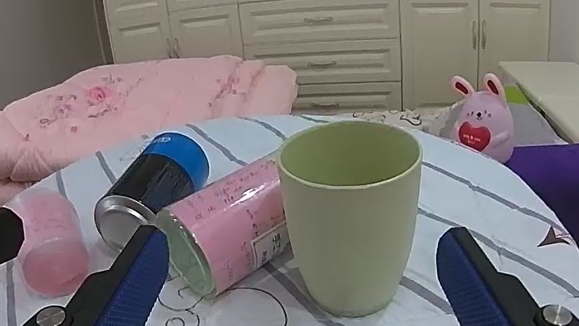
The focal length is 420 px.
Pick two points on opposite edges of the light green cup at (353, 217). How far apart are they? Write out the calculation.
True span ≈ 6.8 cm
Edges: (288, 227), (416, 208)
Span in the image = √((416 - 288)² + (227 - 208)²) = 129 px
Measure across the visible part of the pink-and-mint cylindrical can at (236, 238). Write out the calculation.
True span ≈ 6.2 cm
Edges: (208, 185), (253, 270)
Span in the image = √((253 - 208)² + (270 - 185)²) = 96 px
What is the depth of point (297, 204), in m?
0.205
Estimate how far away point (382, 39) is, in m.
1.962
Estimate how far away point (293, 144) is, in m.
0.237
